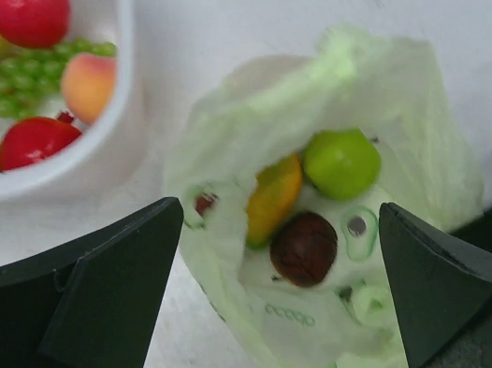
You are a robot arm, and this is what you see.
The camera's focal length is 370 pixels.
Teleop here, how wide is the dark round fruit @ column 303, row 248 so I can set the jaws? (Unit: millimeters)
68 millimeters

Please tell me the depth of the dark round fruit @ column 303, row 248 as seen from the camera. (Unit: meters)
0.339 meters

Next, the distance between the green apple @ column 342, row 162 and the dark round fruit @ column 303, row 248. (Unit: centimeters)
8.8 centimeters

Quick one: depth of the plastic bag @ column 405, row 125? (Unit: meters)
0.334 meters

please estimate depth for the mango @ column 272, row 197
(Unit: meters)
0.347 meters

